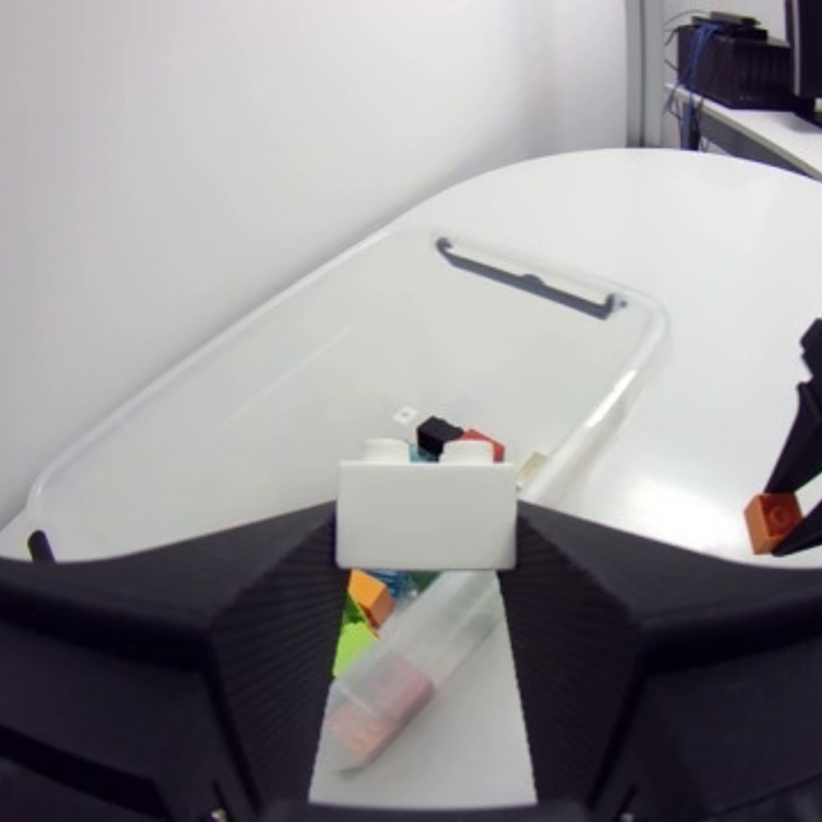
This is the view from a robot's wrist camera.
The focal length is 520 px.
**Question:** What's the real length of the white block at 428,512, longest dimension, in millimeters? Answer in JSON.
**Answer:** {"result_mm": 33}

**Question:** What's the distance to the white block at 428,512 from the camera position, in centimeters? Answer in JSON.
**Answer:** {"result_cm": 9.4}

